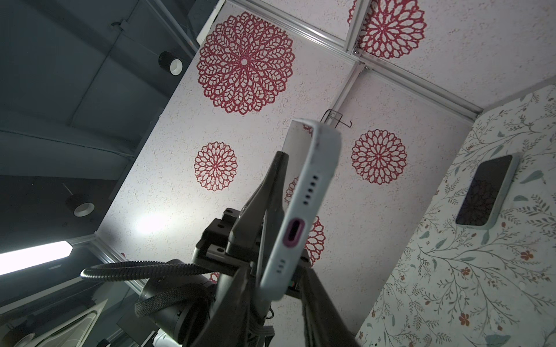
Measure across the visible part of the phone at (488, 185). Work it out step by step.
True size ≈ 15.2 cm
Edges: (472, 228), (500, 156)
Size in pixels = √((500 - 472)² + (228 - 156)²) = 77 px
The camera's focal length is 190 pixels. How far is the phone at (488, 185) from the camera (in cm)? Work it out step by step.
Distance from the camera = focal length · true size / size in pixels = 190 · 15.2 / 77 = 37.5 cm
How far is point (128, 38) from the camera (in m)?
2.332
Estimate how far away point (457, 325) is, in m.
0.313
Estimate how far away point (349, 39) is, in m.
0.603
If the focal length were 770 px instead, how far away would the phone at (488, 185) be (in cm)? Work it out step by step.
Distance from the camera = focal length · true size / size in pixels = 770 · 15.2 / 77 = 152.0 cm
